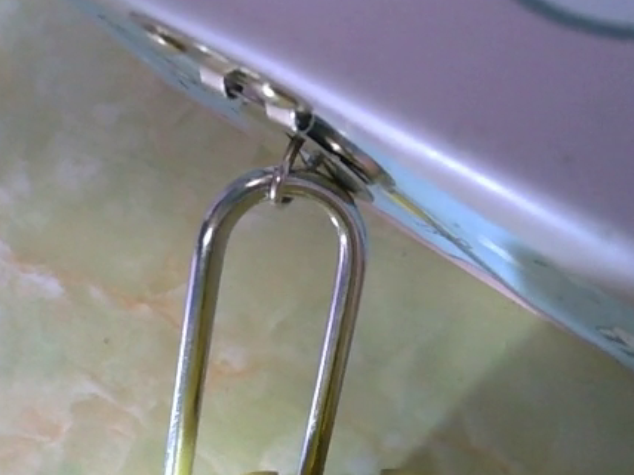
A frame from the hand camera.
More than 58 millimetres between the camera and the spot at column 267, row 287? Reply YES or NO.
YES.
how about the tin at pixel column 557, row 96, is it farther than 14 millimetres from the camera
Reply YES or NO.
YES.
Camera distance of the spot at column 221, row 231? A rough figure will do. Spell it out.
Seventy-five millimetres.
